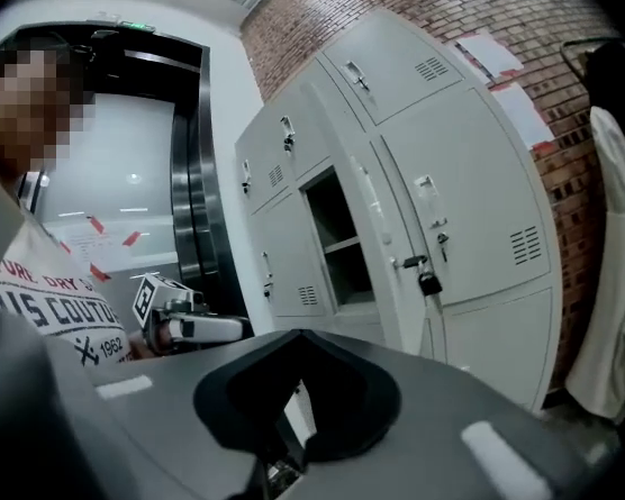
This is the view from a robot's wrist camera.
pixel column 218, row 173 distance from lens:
71.4 centimetres
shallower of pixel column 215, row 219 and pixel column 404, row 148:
pixel column 404, row 148
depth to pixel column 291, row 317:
61.9 centimetres
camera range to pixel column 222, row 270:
60.7 centimetres
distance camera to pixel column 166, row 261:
62.0 centimetres
